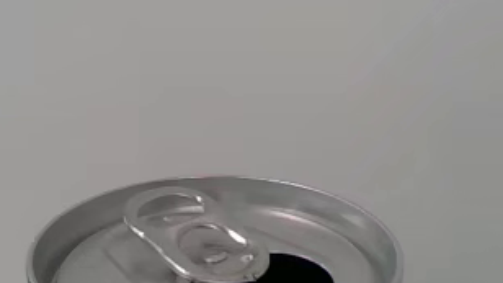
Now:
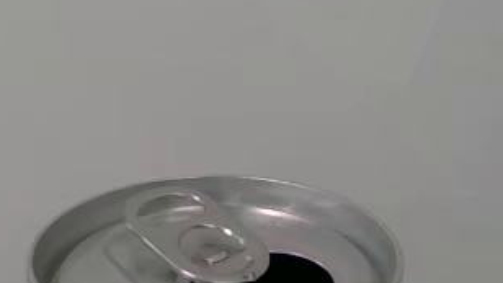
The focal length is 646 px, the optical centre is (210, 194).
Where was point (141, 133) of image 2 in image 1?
[269, 156]
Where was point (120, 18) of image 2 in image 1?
[265, 90]
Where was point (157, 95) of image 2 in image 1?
[281, 136]
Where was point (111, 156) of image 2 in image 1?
[250, 168]
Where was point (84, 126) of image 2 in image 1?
[236, 149]
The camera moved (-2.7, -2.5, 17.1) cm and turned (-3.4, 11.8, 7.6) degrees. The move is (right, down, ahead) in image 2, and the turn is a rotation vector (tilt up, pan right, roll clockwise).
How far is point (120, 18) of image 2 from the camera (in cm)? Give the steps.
Same point in image 1: (265, 90)
Lens distortion: small
Corrected for the turn = (265, 90) rotated by (3.4, -11.8, -7.6) degrees = (115, 52)
Shift in y = 52 - 18 = 34 px
Pixels from centre = 52 - 194 = -142 px
Depth = (focal length · move down - pixels from centre · move ahead) / shift = (646 · (-2.5) - (-142) · 17.1) / 34 = (-1615 - (-2428.2)) / 34 = 813.2 / 34 = 23.9 cm
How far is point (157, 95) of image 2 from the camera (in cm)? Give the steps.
Same point in image 1: (281, 136)
Lens distortion: small
Corrected for the turn = (281, 136) rotated by (3.4, -11.8, -7.6) degrees = (137, 97)
Shift in x = 137 - 157 = -20 px
Pixels from centre = 137 - 210 = -73 px
Depth = (focal length · move right - pixels from centre · move ahead) / shift = (646 · (-2.7) - (-73) · 17.1) / (-20) = (-1744.2 - (-1248.3)) / (-20) = -495.9 / (-20) = 24.8 cm
